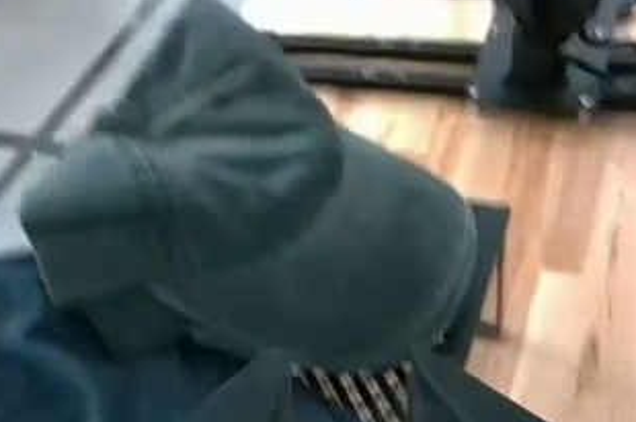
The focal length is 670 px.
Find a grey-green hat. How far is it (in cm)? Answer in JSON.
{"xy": [226, 216], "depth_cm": 30.8}
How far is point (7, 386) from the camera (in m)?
0.28
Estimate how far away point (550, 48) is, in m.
0.63
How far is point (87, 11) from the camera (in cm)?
276.9
